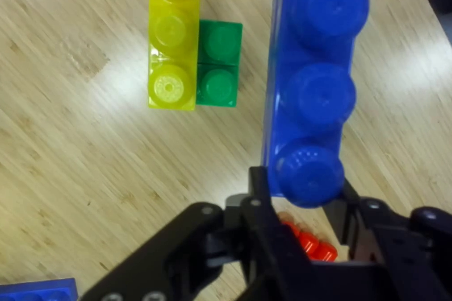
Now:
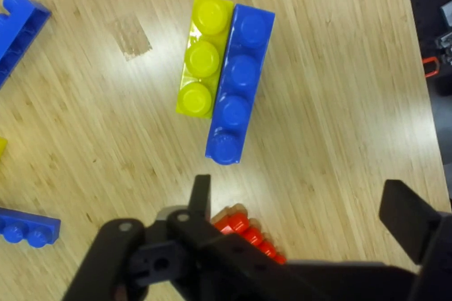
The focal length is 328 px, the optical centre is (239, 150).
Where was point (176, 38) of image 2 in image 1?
[133, 39]
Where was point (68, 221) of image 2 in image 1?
[82, 277]
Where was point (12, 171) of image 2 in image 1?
[5, 242]
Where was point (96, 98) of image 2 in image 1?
[67, 134]
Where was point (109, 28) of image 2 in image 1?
[54, 52]
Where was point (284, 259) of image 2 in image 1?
[329, 246]
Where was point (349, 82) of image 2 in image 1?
hidden
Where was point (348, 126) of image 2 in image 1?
[354, 77]
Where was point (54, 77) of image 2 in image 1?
[14, 126]
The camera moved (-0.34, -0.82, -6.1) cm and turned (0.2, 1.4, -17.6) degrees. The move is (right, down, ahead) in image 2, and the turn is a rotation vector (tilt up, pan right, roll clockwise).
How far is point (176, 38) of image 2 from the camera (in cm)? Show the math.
Match in image 1: (133, 39)
Lens distortion: small
Corrected for the turn = (133, 39) rotated by (-0.2, -1.4, 17.6) degrees = (163, 11)
Disparity in y = 11 − 38 = -27 px
Pixels from centre = 11 − 150 = -139 px
Depth = (focal length × move down − pixels from centre × move ahead) ÷ disparity = (328 × (-0.82) − (-139) × (-6.1)) ÷ (-27) = (-268.96 − 847.9) ÷ (-27) = -1116.86 ÷ (-27) = 41.4 cm
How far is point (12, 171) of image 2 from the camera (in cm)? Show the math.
Match in image 1: (5, 242)
Lens distortion: small
Corrected for the turn = (5, 242) rotated by (-0.2, -1.4, 17.6) degrees = (-25, 167)
Disparity in x = -25 − 12 = -37 px
Pixels from centre = -25 − 239 = -264 px
Depth = (focal length × move right − pixels from centre × move ahead) ÷ disparity = (328 × (-0.34) − (-264) × (-6.1)) ÷ (-37) = (-111.52 − 1610.4) ÷ (-37) = -1721.92 ÷ (-37) = 46.5 cm
